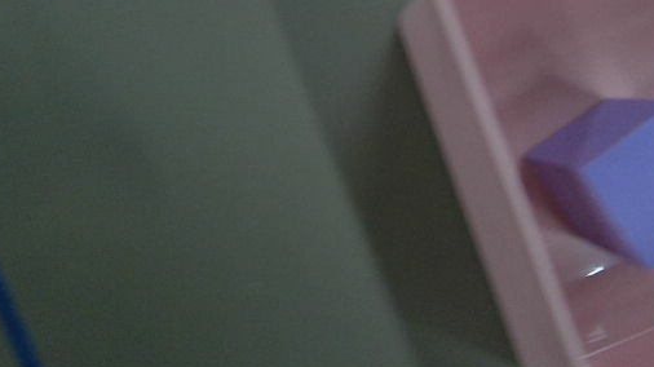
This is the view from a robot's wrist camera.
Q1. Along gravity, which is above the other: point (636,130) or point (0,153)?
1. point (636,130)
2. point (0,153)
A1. 1

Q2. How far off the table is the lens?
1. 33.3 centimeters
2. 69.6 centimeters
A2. 1

